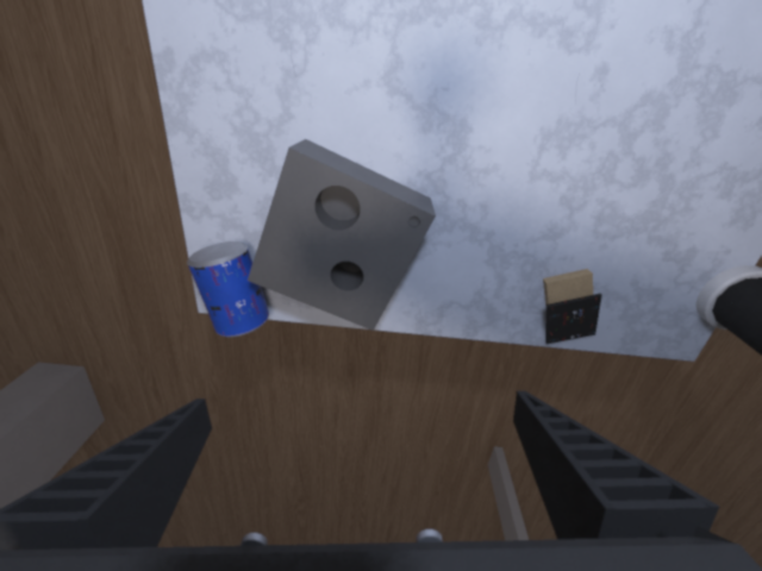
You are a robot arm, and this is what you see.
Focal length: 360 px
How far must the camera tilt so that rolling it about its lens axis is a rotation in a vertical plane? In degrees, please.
62 degrees.
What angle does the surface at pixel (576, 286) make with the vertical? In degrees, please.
90 degrees.
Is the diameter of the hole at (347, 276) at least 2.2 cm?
Yes.
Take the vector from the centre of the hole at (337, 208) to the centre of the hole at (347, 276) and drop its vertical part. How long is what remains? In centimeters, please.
8.1 cm.
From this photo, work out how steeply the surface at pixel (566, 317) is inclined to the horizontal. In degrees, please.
15 degrees.
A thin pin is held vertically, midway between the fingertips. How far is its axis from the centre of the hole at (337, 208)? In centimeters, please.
5.5 cm.
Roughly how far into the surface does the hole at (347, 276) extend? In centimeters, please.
5.2 cm.
